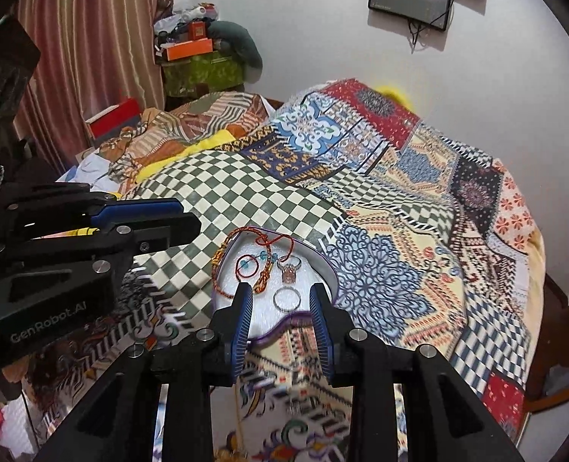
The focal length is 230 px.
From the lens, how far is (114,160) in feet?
1.972

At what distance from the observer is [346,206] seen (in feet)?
0.912

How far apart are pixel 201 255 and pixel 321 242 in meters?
0.120

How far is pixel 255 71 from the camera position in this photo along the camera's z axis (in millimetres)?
1381

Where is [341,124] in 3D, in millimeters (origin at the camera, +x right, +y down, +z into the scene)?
(121, -224, 447)

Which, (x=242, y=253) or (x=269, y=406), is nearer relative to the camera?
(x=269, y=406)

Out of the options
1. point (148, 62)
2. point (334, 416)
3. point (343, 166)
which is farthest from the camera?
point (148, 62)

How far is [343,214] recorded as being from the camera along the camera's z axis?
10.08 inches

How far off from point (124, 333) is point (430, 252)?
0.326 metres

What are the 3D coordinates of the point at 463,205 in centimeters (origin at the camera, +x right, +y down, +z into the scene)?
(39.6, -5.8, 40.5)

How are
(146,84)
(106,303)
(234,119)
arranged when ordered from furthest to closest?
(146,84)
(234,119)
(106,303)

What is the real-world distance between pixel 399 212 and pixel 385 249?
0.237ft

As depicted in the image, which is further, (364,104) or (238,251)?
(364,104)

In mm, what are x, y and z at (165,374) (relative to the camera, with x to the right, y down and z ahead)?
(-40, 48, 61)

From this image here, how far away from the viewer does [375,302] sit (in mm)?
201

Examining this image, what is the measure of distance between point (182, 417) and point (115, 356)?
164 millimetres

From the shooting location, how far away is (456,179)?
44.9 cm

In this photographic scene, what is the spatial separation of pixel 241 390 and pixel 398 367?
11.4 cm

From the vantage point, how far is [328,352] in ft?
0.244

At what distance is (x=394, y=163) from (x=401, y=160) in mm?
27

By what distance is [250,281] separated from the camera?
0.611 feet

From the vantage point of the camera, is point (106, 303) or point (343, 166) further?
point (343, 166)

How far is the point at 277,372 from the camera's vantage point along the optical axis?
0.145 metres
